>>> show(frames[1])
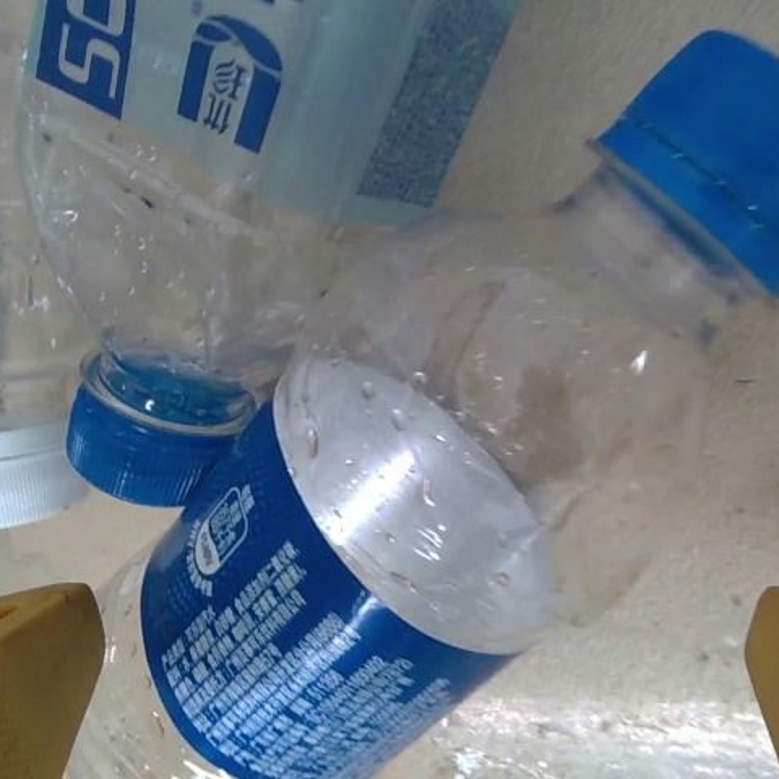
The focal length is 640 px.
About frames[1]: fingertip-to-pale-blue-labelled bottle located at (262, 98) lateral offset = left by 0.020 metres
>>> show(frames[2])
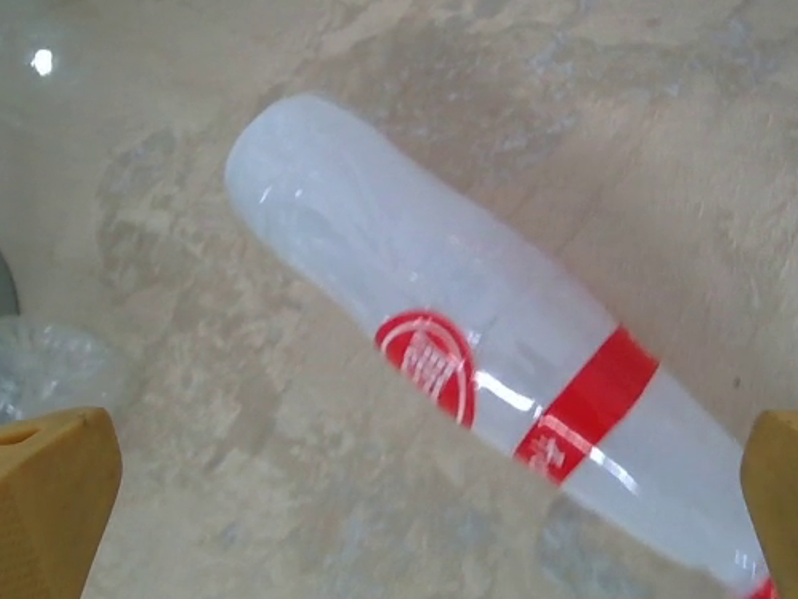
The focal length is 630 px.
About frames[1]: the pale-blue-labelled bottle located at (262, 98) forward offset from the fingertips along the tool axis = 0.016 metres
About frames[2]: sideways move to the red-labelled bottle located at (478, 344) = right by 0.012 metres
